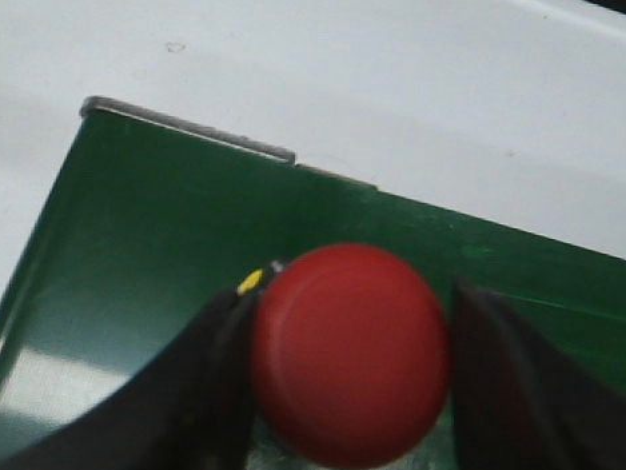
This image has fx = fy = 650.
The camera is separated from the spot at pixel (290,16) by 34.4 cm.
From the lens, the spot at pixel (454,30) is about 35.6 cm away.
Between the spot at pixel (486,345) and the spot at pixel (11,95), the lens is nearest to the spot at pixel (486,345).
